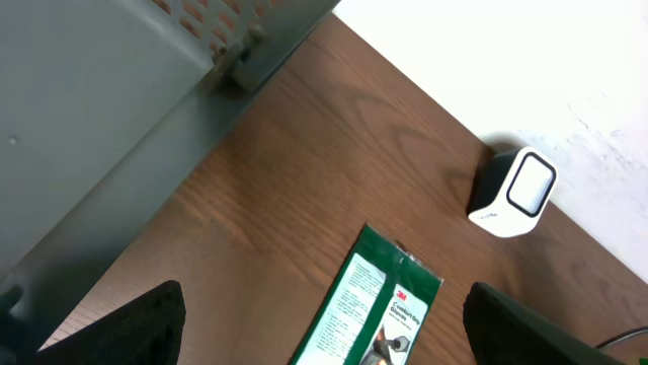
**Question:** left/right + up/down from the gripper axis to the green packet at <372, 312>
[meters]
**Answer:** Move the gripper 0.056 m to the right and 0.248 m down.

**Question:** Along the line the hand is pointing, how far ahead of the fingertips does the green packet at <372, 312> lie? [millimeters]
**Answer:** I'd say 222 mm.

